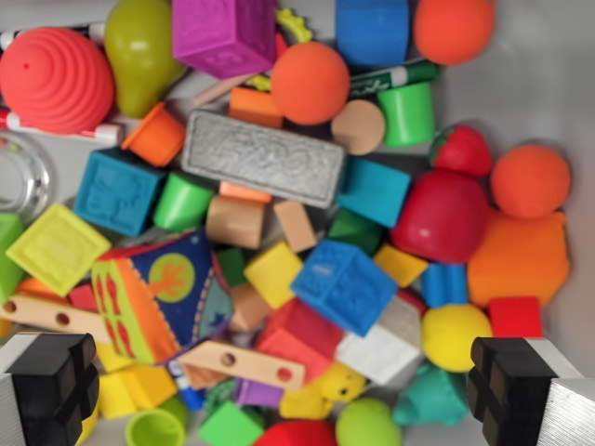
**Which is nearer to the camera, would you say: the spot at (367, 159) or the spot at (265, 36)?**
the spot at (265, 36)

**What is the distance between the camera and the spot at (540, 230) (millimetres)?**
about 400 millimetres

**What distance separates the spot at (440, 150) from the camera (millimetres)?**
about 385 millimetres

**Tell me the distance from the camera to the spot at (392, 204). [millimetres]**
about 368 millimetres

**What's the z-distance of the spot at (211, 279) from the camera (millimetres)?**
about 351 millimetres

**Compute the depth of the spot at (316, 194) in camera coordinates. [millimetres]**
about 361 millimetres

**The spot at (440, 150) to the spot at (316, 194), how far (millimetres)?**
about 109 millimetres

